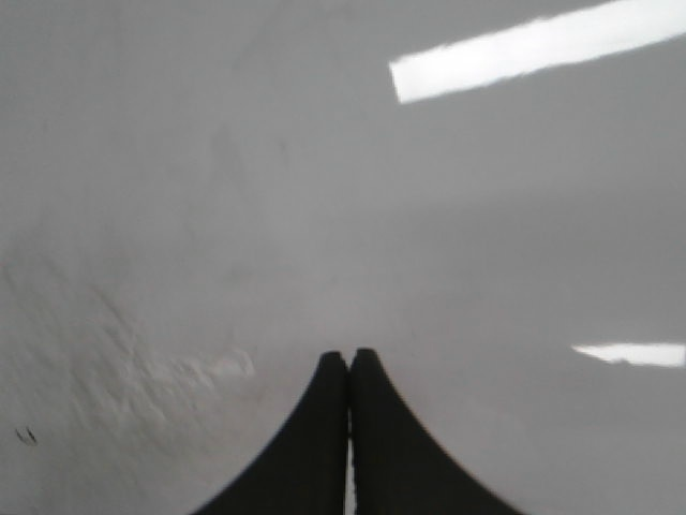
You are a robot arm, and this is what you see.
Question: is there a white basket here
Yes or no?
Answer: No

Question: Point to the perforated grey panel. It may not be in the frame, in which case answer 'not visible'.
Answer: not visible

